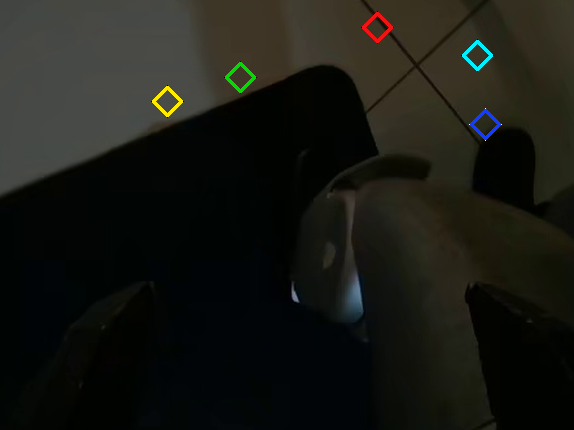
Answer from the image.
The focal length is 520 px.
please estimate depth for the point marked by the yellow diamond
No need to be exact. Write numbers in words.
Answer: Fifty-six centimetres.
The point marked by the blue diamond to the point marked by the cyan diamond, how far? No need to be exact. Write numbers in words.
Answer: Eight centimetres.
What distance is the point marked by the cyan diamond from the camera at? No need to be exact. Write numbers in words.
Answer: Sixty-two centimetres.
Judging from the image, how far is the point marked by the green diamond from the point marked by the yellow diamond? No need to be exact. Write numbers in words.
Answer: Eight centimetres.
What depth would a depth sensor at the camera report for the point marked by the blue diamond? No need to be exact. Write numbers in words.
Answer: Sixty-three centimetres.
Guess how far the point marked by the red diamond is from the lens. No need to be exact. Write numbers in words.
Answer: Fifty-nine centimetres.
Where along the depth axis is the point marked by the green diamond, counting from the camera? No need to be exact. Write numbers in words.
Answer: Fifty-six centimetres.
